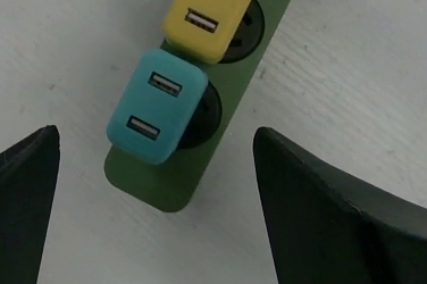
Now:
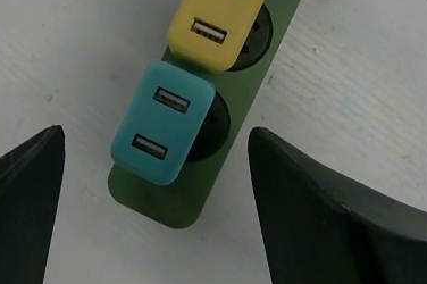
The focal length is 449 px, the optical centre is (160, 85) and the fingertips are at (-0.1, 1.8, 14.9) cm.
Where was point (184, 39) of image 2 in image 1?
[178, 28]
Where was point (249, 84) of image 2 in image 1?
[241, 77]
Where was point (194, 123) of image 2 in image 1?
[185, 107]
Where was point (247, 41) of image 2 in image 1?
[237, 33]
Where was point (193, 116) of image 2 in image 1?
[185, 100]
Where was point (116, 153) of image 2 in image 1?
[112, 133]
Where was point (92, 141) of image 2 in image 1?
[90, 128]
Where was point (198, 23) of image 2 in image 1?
[191, 13]
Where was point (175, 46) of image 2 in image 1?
[170, 35]
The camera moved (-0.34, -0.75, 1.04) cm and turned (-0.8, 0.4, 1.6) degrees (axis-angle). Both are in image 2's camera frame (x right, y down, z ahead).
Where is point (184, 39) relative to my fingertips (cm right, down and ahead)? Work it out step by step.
Match in image 1: (178, 28)
Lens distortion: small
Corrected for the turn = (178, 28) rotated by (0.8, -0.4, -1.6) degrees = (173, 21)
Parallax in y = 21 - 39 = -18 px
Pixels from centre = 21 - 85 = -64 px
Depth = (focal length * move down - pixels from centre * move ahead) / parallax = (449 * (-0.75) - (-64) * 1.04) / (-18) = (-336.75 - (-66.56)) / (-18) = -270.19 / (-18) = 15.0 cm
Right of the camera = (x - centre x) * depth / focal length = (184 - 160) * 15.0 / 449 = 0.8 cm
Down from the camera = (y - centre y) * depth / focal length = (39 - 85) * 15.0 / 449 = -1.5 cm
Offset = (right, down, depth) - fingertips = (0.8, -1.5, 15.0) - (-0.1, 1.8, 14.9) = (0.9, -3.3, 0.1) cm
Between the fingers? no
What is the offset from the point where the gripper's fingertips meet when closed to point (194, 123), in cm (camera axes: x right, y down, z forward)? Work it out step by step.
Match in image 1: (185, 107)
Lens distortion: small
Corrected for the turn = (185, 107) rotated by (0.8, -0.4, -1.6) degrees = (182, 100)
Parallax in y = 100 - 123 = -23 px
Pixels from centre = 100 - 85 = 15 px
Depth = (focal length * move down - pixels from centre * move ahead) / parallax = (449 * (-0.75) - 15 * 1.04) / (-23) = (-336.75 - 15.6) / (-23) = -352.35 / (-23) = 15.3 cm
Right of the camera = (x - centre x) * depth / focal length = (194 - 160) * 15.3 / 449 = 1.2 cm
Down from the camera = (y - centre y) * depth / focal length = (123 - 85) * 15.3 / 449 = 1.3 cm
Offset = (right, down, depth) - fingertips = (1.2, 1.3, 15.3) - (-0.1, 1.8, 14.9) = (1.3, -0.5, 0.4) cm
Between the fingers? maybe
